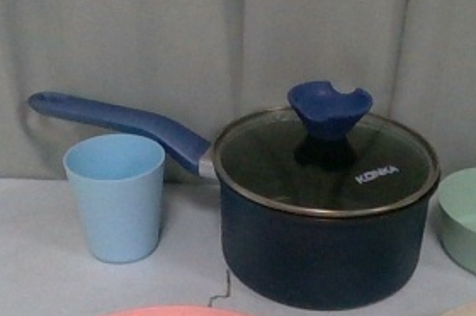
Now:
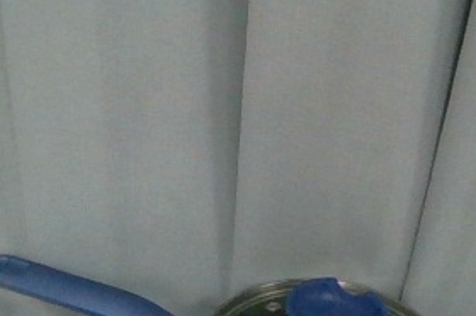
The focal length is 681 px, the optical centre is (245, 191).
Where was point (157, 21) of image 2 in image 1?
out of view
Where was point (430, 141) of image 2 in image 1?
out of view
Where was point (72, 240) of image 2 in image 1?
[106, 71]
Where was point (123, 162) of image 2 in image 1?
out of view
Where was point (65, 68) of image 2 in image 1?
out of view
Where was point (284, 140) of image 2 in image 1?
out of view
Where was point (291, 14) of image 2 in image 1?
out of view
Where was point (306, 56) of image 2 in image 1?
out of view
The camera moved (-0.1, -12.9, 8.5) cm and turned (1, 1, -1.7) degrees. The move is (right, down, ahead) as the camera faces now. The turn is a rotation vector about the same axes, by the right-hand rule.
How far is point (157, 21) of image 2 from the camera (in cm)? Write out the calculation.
Same point in image 1: out of view, so can't triangulate
Depth ≈ 39.3 cm
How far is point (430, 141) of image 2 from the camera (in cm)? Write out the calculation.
Same point in image 1: out of view, so can't triangulate
Depth ≈ 43.3 cm
